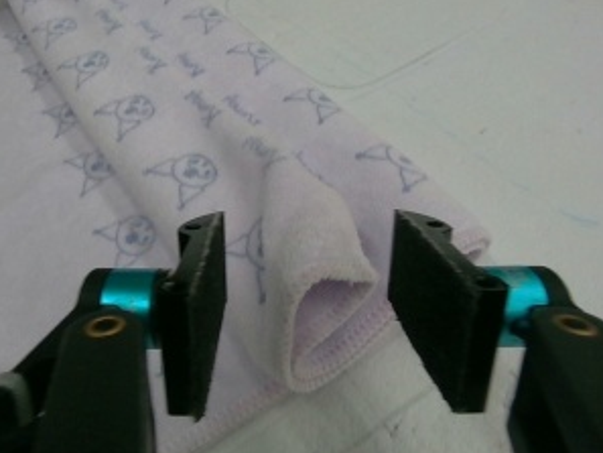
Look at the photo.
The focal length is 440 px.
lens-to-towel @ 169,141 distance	20.1 cm.
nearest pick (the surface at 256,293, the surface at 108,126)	The surface at 256,293.
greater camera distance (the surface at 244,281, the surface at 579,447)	The surface at 244,281.
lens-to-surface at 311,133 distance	19.6 cm.
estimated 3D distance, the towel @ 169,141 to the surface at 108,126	3.6 cm.
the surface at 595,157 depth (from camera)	20.0 cm.
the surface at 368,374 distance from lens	15.2 cm.
